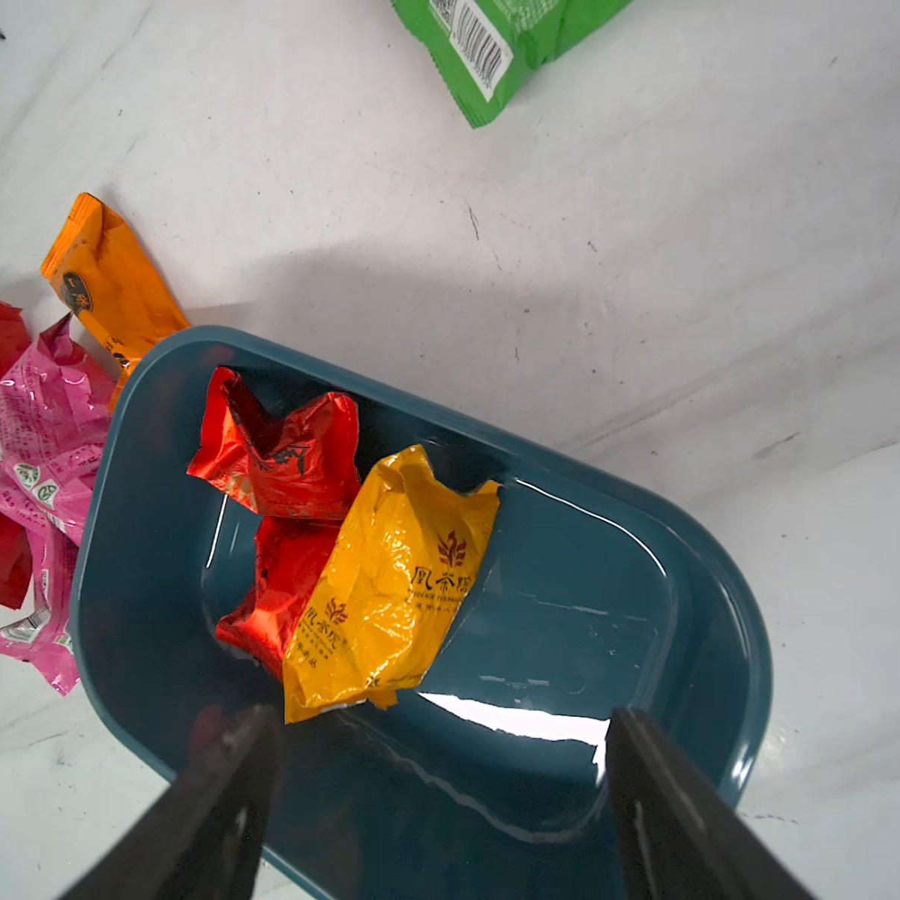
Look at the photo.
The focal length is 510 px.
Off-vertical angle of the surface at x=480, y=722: 90 deg
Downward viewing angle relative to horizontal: 71 deg
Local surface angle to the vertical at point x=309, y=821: 5 deg
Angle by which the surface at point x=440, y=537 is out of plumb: 28 deg
